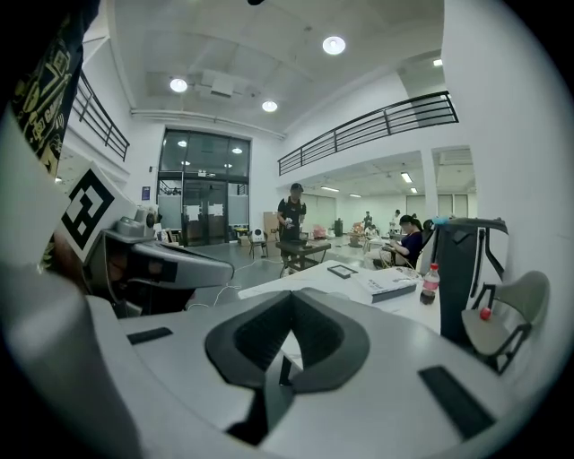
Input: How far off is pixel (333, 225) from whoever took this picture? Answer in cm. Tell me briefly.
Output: 697 centimetres.
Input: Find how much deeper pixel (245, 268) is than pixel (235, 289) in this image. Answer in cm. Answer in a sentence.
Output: That's about 84 centimetres.
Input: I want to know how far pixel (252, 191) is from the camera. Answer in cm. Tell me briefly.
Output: Somewhere near 539 centimetres.
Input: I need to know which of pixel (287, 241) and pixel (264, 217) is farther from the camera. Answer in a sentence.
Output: I'd go with pixel (264, 217).
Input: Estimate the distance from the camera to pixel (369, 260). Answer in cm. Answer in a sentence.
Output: Pixel (369, 260) sits about 175 centimetres away.
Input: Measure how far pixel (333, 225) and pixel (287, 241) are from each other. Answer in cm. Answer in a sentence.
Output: They're about 539 centimetres apart.
